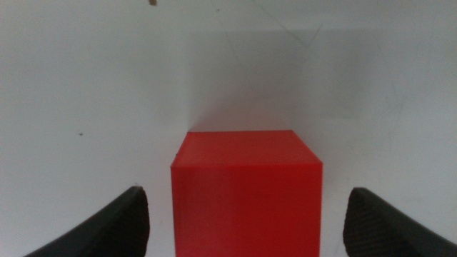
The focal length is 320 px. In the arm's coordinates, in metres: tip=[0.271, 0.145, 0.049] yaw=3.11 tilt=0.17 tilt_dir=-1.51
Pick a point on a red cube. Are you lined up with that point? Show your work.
Red cube: pixel (246, 189)
Going straight down, the gripper lands at: (246, 214)
Error right in the picture: about 0.000 m
Error up in the picture: about 0.012 m
Picture right, in the arm's axes = (cos(yaw), sin(yaw)) = (cos(3.11), sin(3.11)) = (-1.000, 0.032)
Picture up, in the arm's axes = (-sin(yaw), cos(yaw)) = (-0.032, -1.000)
Move = error right * picture right + error up * picture up = 0.000 * (-1.000, 0.032) + 0.012 * (-0.032, -1.000) = (0.000, -0.012) m
New position = tip + move = (0.271, 0.145) + (0.000, -0.012) = (0.271, 0.133) m
Distance to move = sqrt(0.000^2 + (-0.012)^2) = 0.012 m
Lined up (within 0.02 m)? 0.012 < 0.02, so yes
